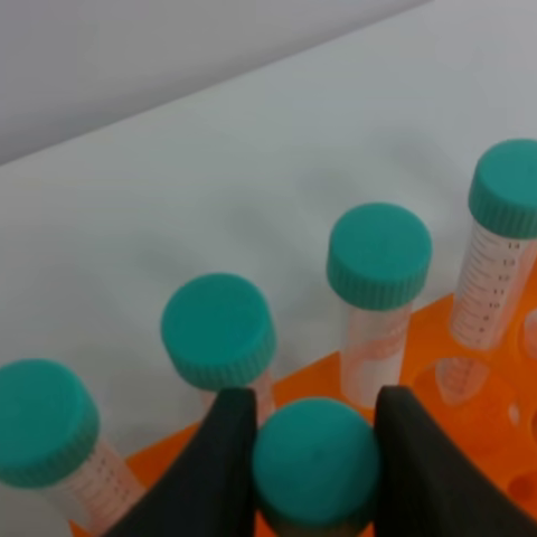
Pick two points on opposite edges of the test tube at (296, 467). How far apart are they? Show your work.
Actual size: about 1.9 cm
Edges: (252, 467), (379, 467)
Size in pixels = 379 - 252 = 127 px
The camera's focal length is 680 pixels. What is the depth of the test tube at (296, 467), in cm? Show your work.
Depth = focal length * actual size / size in pixels = 680 * 1.9 / 127 = 10.2 cm
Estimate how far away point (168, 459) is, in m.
0.20
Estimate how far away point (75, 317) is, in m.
0.27
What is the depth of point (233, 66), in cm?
34.5
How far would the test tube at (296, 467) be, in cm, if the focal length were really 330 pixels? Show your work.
Depth = focal length * actual size / size in pixels = 330 * 1.9 / 127 = 4.9 cm
